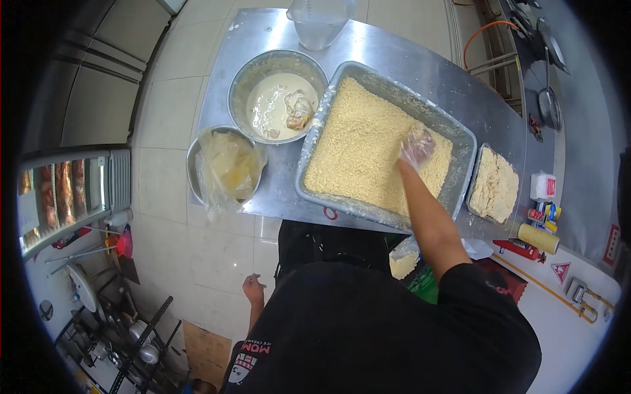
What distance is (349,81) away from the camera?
1.434 feet

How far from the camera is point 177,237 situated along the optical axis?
1408mm

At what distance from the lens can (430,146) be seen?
50.6 centimetres

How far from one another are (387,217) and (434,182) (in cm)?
22.5

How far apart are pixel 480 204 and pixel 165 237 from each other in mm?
2266

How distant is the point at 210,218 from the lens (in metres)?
0.44

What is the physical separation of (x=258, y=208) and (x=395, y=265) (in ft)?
3.06

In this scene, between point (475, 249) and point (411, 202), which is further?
point (475, 249)

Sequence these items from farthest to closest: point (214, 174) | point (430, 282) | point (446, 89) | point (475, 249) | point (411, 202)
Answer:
1. point (475, 249)
2. point (446, 89)
3. point (411, 202)
4. point (214, 174)
5. point (430, 282)

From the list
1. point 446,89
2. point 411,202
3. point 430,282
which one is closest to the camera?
point 430,282

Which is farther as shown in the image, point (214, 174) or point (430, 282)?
point (214, 174)

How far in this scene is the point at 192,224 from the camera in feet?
4.59

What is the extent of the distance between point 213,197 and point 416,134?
0.55 m

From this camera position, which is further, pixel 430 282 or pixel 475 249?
pixel 475 249

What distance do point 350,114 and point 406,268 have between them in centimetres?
105.7

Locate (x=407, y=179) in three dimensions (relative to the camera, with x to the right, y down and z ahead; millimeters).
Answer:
(195, -46, 466)

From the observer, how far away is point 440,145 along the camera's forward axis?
55.6 cm

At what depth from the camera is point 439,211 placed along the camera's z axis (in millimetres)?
373

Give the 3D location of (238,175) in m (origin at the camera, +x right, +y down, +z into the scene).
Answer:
(-0.227, -0.057, 0.474)

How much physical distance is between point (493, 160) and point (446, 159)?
29.5cm

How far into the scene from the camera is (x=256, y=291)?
60.0 centimetres

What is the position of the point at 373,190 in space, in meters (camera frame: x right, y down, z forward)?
(0.129, -0.022, 0.567)

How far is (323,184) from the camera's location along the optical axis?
47.7cm
